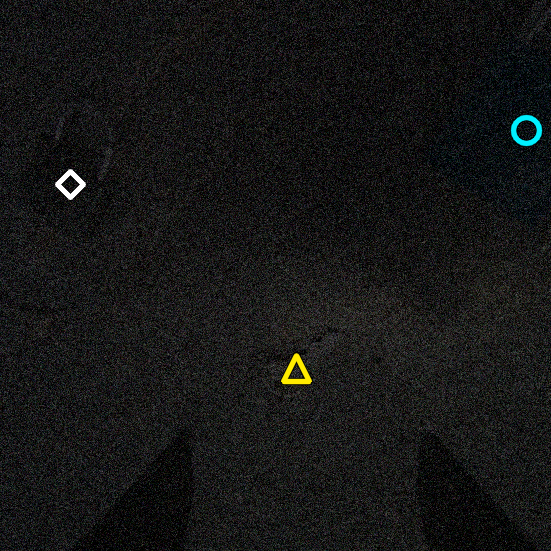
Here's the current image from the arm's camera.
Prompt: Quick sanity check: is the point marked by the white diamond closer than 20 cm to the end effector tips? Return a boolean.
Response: true

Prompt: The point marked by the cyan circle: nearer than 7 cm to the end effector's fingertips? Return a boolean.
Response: false

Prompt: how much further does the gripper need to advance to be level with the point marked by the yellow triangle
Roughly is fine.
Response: 5 cm

